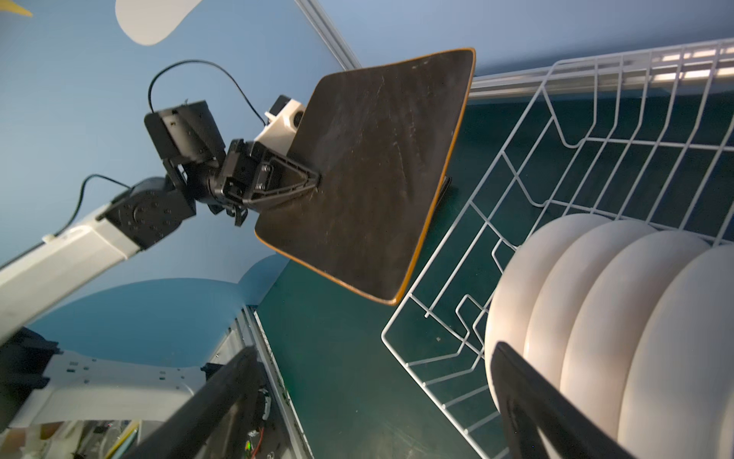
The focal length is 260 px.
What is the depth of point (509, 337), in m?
0.191
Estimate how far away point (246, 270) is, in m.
0.766
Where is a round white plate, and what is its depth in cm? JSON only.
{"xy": [661, 413], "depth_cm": 13.8}
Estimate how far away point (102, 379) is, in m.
0.351
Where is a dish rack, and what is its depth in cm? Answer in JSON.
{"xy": [617, 145], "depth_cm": 36.9}
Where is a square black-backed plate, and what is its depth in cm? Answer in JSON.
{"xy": [378, 129], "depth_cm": 24.7}
